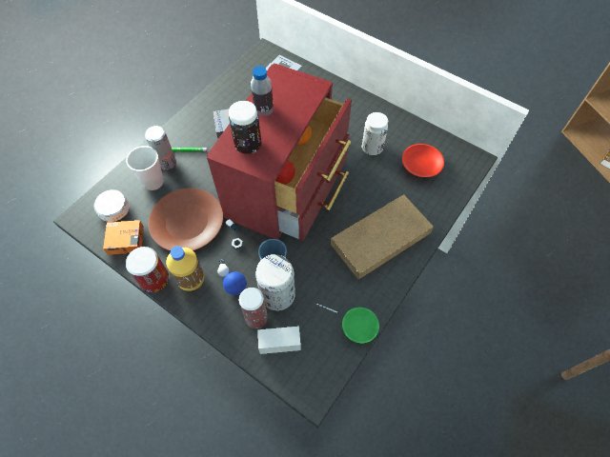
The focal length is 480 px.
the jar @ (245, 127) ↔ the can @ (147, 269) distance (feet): 1.3
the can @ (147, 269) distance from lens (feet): 3.6
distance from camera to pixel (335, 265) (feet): 4.0
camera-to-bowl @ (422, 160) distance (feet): 4.5
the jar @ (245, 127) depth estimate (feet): 3.2
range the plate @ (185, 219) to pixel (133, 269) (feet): 0.8
